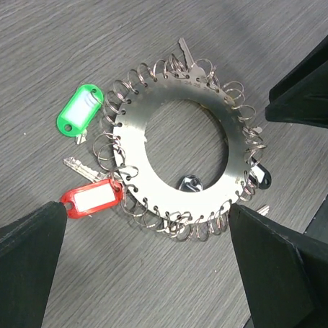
Question: Grasp planning: width of the red tag near x=92, y=199? Measure in mm. A rough figure will do.
Answer: around 22 mm

Question: depth from camera for the green tag near x=81, y=108
Measure in mm. A rough figure will do.
Answer: around 222 mm

Question: length the red tag near x=92, y=199 please
Measure in mm. A rough figure will do.
Answer: around 42 mm

Question: Give me the width of the green tag near x=81, y=108, please. Measure in mm. A rough figure will do.
Answer: around 22 mm

